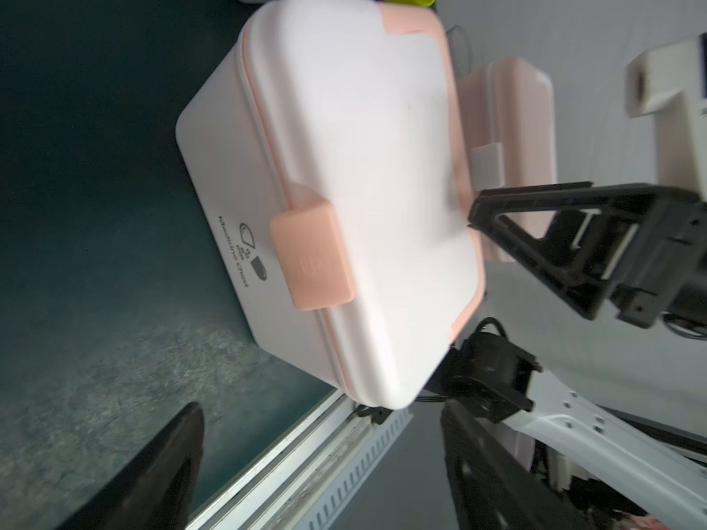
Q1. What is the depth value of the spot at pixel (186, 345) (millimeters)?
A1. It's roughly 221 mm from the lens.

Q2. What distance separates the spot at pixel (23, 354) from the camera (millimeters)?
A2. It's about 155 mm away.

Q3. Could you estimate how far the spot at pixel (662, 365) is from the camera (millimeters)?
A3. The spot at pixel (662, 365) sits about 527 mm away.

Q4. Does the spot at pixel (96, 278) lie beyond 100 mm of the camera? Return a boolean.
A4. true

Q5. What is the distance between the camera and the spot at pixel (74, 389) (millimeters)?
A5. That's 172 mm.

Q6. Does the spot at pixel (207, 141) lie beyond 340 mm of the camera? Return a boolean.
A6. false

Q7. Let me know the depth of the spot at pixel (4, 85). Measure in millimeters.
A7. Roughly 145 mm from the viewpoint.

